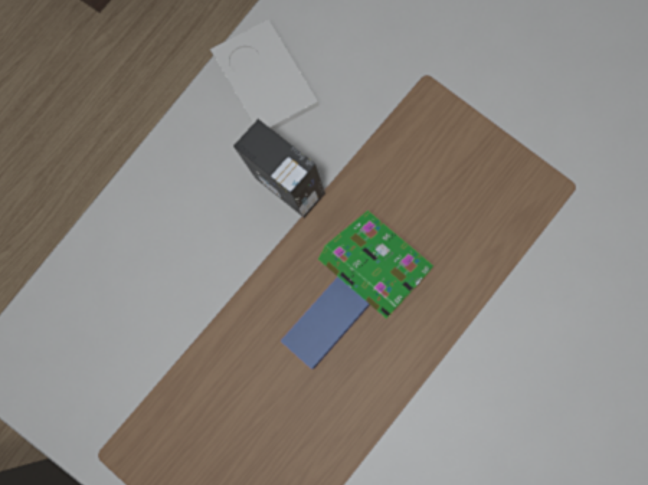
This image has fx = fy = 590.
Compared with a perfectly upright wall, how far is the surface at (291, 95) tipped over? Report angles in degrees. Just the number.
90
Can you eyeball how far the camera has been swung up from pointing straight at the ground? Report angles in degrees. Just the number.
13
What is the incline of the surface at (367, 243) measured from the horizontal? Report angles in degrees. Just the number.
34
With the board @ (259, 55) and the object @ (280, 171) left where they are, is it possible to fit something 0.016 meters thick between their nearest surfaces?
yes
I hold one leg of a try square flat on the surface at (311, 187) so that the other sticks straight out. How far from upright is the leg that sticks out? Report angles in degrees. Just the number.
90
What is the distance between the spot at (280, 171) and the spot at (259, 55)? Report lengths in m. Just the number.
0.203
